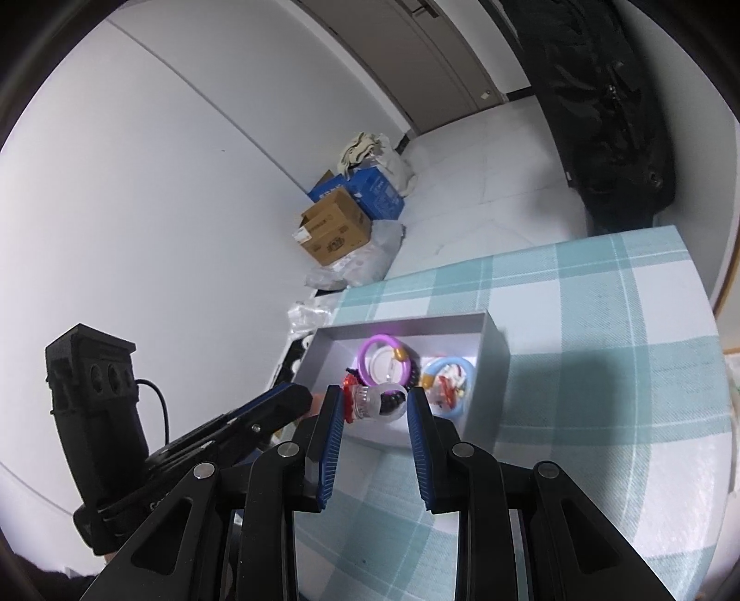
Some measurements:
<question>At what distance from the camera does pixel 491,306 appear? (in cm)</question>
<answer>25.2 cm</answer>
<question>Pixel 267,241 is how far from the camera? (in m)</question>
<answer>1.124 m</answer>
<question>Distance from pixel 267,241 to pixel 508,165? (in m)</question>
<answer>1.149 m</answer>
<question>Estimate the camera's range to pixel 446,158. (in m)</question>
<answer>1.499 m</answer>
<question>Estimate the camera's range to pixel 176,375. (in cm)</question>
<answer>80.5 cm</answer>
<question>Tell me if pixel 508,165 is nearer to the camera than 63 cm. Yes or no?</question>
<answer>no</answer>
